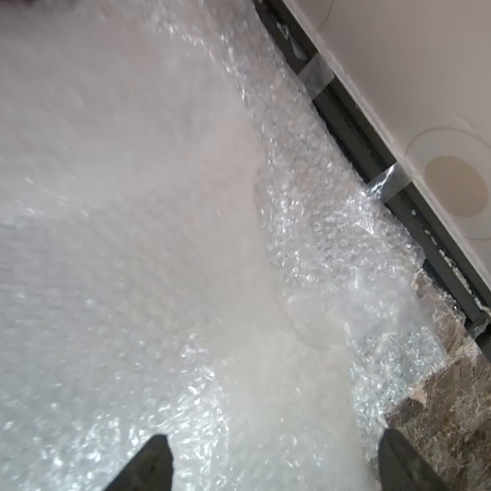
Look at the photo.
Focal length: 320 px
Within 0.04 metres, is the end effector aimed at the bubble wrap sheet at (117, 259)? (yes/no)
no
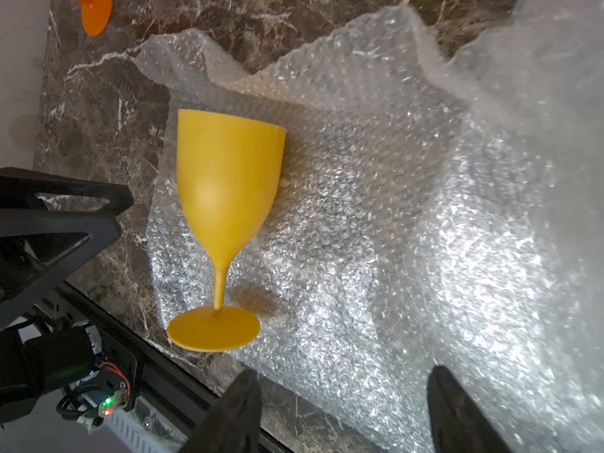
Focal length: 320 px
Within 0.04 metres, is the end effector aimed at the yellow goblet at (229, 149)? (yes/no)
no
